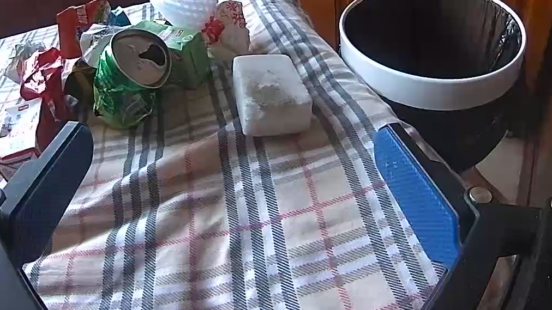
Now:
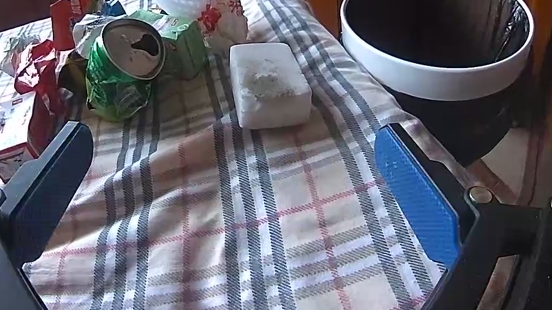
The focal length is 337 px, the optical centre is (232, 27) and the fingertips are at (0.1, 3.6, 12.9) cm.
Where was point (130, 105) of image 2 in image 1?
[135, 113]
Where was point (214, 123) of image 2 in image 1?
[218, 130]
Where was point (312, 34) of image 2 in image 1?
[312, 46]
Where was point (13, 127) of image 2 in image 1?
[20, 133]
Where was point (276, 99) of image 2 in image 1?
[278, 108]
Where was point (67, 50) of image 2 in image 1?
[73, 59]
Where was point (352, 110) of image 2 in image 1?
[350, 119]
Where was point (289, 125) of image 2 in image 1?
[290, 132]
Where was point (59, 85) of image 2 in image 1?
[65, 92]
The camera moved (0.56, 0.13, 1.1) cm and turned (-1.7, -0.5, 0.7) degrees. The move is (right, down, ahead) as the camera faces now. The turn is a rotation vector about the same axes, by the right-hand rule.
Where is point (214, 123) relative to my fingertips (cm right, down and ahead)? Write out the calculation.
Match in image 1: (218, 130)
Lens distortion: small
Corrected for the turn = (218, 130) rotated by (1.7, 0.5, -0.7) degrees = (222, 119)
Parallax in x = 222 - 214 = 8 px, too small to triangulate
Estimated depth ≈ 23.0 cm
Right of the camera ≈ -1.3 cm
Down from the camera ≈ 6.8 cm
From the fingertips = (right, down, depth) - fingertips = (-1.3, 6.8, 23.0) - (0.1, 3.6, 12.9) = (-1.4, 3.2, 10.1) cm
Between the fingers? no
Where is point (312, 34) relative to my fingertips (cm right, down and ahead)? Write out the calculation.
Match in image 1: (312, 46)
Lens distortion: small
Corrected for the turn = (312, 46) rotated by (1.7, 0.5, -0.7) degrees = (315, 35)
Parallax in x = 315 - 312 = 3 px, too small to triangulate
Estimated depth ≈ 31.3 cm
Right of the camera ≈ 7.6 cm
Down from the camera ≈ 0.7 cm
From the fingertips = (right, down, depth) - fingertips = (7.6, 0.7, 31.3) - (0.1, 3.6, 12.9) = (7.5, -2.9, 18.4) cm
Between the fingers? no
